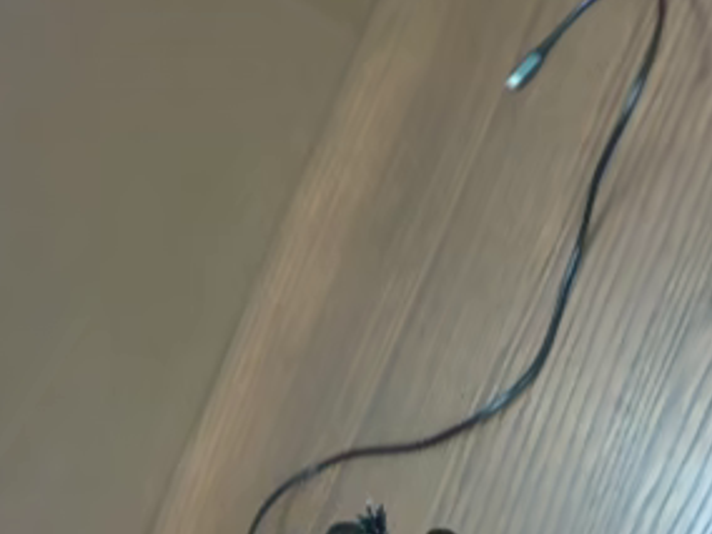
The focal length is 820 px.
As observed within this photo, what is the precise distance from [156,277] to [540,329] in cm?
29.8

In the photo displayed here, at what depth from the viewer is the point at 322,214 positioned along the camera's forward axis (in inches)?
26.98

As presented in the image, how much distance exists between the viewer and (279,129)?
0.678 m

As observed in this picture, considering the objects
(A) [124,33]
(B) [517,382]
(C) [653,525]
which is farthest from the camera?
(A) [124,33]

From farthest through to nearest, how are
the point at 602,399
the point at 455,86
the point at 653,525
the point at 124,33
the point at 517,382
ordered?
1. the point at 455,86
2. the point at 124,33
3. the point at 517,382
4. the point at 602,399
5. the point at 653,525

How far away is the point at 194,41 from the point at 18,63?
0.128 metres

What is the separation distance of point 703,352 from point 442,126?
269 mm

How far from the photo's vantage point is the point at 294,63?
0.671 meters

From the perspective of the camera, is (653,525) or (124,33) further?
(124,33)

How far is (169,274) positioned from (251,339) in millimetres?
94

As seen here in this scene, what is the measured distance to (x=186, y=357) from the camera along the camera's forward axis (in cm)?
68.4

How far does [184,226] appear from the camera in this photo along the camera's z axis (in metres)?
0.645

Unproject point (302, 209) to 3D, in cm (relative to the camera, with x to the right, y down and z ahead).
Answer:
(-4.5, -4.9, 70.3)

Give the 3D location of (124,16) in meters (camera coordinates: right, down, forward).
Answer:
(-0.156, -0.170, 0.562)

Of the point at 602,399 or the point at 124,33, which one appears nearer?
the point at 602,399

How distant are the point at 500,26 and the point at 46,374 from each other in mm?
426

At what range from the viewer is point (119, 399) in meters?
0.650

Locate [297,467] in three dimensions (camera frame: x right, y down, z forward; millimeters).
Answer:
(-44, 153, 627)

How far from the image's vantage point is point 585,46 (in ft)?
1.862

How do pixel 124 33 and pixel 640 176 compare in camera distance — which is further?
pixel 124 33

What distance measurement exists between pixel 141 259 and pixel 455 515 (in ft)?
0.978

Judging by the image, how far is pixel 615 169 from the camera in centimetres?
52.6

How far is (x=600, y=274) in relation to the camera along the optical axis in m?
0.512
